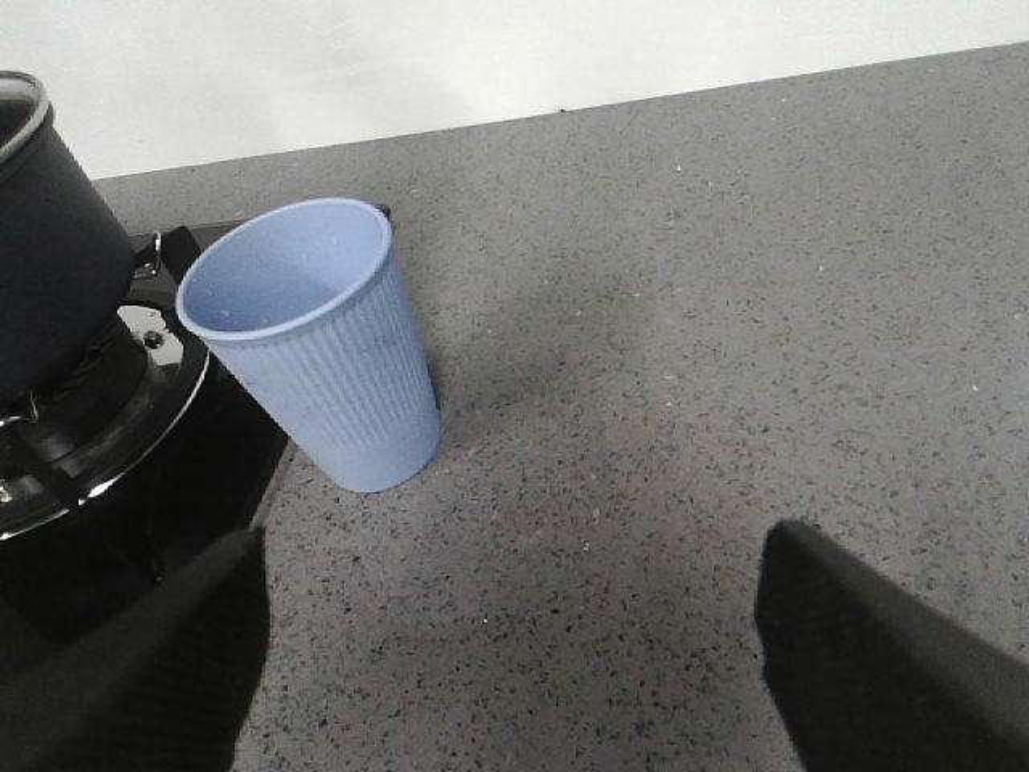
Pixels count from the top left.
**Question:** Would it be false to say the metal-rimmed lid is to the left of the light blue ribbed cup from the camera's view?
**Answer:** No

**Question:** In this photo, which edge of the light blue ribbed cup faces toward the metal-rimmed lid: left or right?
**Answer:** Left

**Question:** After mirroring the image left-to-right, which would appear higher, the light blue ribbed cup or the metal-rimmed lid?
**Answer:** The metal-rimmed lid

